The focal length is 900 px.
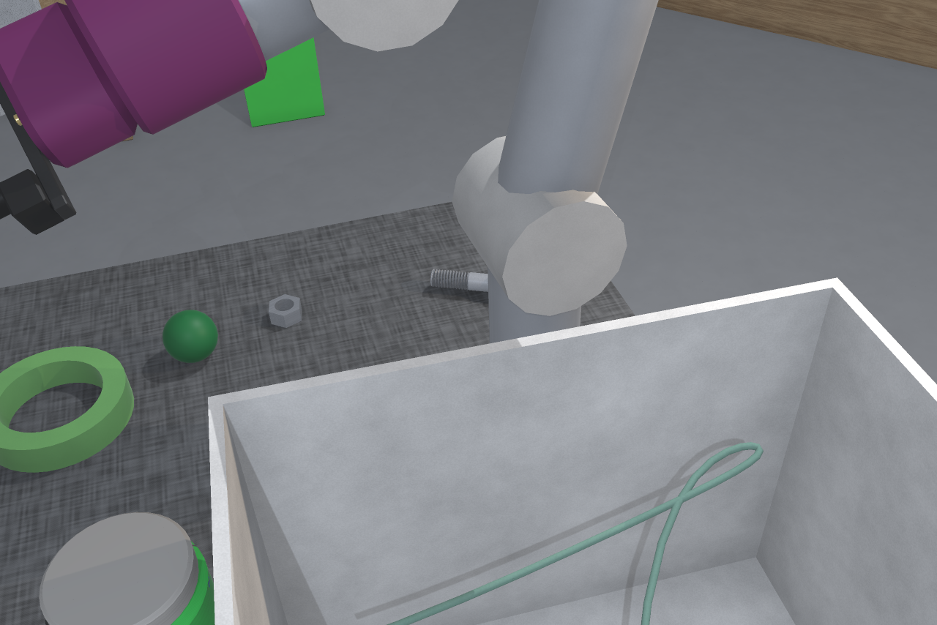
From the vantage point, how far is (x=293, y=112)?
94.70 inches

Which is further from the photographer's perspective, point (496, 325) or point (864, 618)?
point (496, 325)

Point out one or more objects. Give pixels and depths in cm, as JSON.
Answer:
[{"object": "ball", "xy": [189, 336], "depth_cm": 70.7}]

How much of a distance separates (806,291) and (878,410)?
0.063 metres

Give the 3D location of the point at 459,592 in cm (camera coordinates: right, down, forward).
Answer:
(-0.5, 16.0, 51.6)

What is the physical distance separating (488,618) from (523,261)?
0.216 m

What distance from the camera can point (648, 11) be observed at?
0.447m

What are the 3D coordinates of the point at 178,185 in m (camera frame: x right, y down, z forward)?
(-0.702, -0.307, 2.187)

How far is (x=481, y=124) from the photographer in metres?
2.373

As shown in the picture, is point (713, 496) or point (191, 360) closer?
point (713, 496)

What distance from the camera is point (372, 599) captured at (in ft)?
1.641

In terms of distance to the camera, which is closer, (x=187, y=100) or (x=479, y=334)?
(x=187, y=100)

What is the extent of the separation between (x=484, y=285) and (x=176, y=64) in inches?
16.57

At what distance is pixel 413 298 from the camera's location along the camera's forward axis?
790 mm

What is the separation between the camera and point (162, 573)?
42.3 centimetres

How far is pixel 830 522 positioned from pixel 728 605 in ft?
0.339

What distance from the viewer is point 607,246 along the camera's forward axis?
511 millimetres

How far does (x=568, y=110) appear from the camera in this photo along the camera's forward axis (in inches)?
18.37
